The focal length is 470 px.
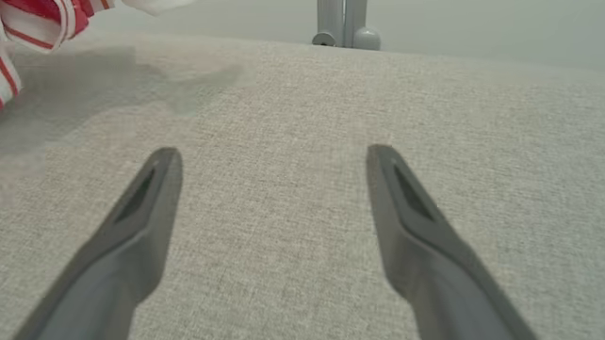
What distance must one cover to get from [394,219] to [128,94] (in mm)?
263

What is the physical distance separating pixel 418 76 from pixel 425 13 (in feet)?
1.060

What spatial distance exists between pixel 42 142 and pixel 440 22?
516 mm

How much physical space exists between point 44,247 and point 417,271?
0.622ft

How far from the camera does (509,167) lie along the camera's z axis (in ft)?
0.825

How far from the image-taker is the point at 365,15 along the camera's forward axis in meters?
0.631

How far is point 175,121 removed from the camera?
0.932 feet

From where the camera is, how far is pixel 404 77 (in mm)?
331

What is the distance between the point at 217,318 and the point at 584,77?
29.4 cm

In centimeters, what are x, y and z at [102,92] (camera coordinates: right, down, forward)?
(-14.1, -5.4, 31.1)

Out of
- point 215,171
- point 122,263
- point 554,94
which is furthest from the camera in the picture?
point 554,94

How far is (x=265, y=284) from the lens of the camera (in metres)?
0.197

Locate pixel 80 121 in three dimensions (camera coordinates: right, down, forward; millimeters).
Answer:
(-143, -30, 285)

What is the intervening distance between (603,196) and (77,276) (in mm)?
244

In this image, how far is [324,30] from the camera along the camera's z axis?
652mm

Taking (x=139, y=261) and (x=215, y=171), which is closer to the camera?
(x=139, y=261)

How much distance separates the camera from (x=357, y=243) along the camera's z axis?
213 mm

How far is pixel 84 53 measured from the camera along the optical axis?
35.9 centimetres

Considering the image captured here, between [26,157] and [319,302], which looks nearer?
[319,302]

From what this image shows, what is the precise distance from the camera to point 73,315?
68 millimetres

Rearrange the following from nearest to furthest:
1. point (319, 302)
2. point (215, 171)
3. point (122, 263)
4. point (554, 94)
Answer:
1. point (122, 263)
2. point (319, 302)
3. point (215, 171)
4. point (554, 94)

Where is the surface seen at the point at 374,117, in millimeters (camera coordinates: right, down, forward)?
(43, -32, 283)

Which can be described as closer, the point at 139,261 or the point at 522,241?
the point at 139,261
